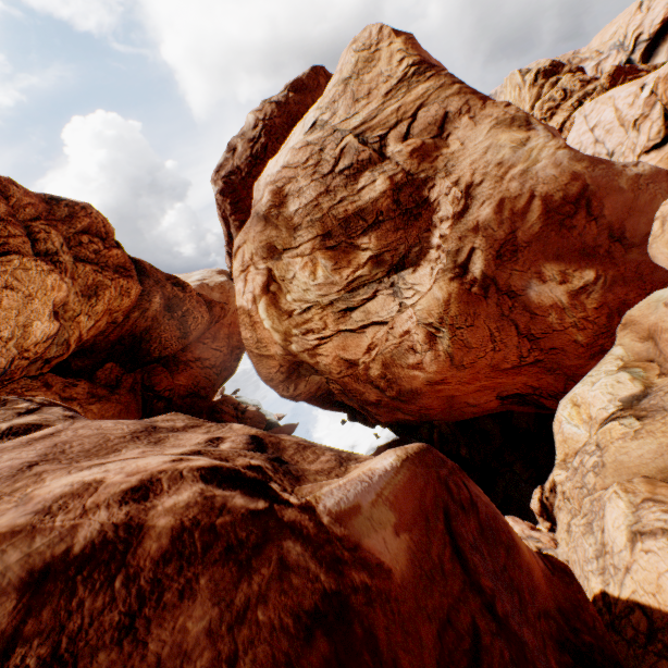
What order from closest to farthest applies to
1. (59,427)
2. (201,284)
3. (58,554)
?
1. (58,554)
2. (59,427)
3. (201,284)

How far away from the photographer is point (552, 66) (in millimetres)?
60443

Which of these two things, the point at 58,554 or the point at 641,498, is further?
the point at 641,498

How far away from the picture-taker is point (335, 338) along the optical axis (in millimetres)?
21576

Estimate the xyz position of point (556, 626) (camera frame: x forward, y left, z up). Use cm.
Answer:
(617, -402, -527)

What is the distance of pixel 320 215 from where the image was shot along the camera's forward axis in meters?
21.9

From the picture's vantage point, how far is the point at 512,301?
17994 mm

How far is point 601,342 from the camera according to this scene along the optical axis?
55.6 feet

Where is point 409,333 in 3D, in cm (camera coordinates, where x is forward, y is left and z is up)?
(1938, -423, 2)

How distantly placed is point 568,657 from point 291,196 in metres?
23.7

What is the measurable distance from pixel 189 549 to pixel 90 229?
3247 centimetres

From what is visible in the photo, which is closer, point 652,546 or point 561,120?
point 652,546

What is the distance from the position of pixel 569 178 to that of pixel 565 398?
10.3 metres

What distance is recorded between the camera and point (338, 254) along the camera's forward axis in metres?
22.0

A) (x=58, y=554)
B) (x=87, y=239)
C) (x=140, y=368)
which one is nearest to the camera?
(x=58, y=554)

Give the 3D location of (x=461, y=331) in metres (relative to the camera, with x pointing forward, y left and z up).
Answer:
(18.13, -6.69, 0.14)

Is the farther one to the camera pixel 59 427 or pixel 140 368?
pixel 140 368

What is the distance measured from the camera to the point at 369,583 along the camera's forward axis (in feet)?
10.7

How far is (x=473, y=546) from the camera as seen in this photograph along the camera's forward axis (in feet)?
15.5

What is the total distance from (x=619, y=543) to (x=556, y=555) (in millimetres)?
5873

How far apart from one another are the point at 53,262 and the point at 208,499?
96.4 feet

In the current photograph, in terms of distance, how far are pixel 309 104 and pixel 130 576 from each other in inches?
2064

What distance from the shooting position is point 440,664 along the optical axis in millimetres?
3146
